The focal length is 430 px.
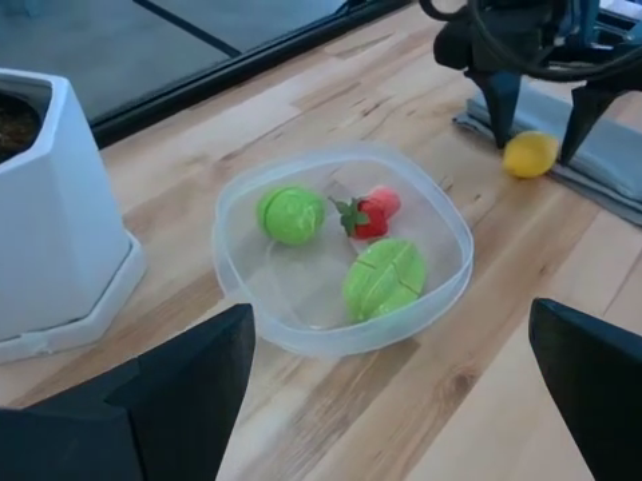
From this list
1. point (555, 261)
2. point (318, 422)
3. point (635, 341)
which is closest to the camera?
point (635, 341)

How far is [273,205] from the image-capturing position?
33.3 centimetres

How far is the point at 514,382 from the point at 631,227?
204 millimetres

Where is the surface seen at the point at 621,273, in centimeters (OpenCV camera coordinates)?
(24.7, 2.7, 33.8)

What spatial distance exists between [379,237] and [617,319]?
193 mm

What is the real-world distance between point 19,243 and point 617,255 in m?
0.426

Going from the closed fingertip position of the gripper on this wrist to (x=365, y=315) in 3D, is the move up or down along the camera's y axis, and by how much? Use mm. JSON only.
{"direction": "down", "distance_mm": 30}

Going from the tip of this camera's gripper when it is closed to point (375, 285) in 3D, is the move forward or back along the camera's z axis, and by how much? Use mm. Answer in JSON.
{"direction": "forward", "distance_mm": 180}

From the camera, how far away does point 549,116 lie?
45.1 cm

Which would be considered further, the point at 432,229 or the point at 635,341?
the point at 432,229

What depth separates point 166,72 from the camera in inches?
91.53

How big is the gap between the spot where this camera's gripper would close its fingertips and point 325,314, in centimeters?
21.1

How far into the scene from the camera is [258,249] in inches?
14.08

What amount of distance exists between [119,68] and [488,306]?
2.533 meters

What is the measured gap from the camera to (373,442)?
261mm

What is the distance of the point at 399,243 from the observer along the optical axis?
0.311m

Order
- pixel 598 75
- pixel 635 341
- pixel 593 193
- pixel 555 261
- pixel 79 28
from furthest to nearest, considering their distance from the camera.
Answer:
pixel 79 28, pixel 593 193, pixel 555 261, pixel 598 75, pixel 635 341

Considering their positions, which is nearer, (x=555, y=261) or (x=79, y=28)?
(x=555, y=261)

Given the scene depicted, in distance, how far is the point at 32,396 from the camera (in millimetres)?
286

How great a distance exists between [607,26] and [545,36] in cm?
44.7

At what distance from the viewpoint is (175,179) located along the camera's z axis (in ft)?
1.372

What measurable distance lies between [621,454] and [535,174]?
378 mm

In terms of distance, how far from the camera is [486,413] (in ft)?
0.885

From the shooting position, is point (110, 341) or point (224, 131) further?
point (224, 131)

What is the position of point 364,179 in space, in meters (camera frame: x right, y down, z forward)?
(0.039, -0.054, 0.386)

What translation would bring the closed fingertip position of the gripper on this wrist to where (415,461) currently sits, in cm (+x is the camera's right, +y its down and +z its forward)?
(3.9, 11.2, 14.5)

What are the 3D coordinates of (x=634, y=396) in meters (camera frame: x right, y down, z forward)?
(0.052, 0.026, 0.068)
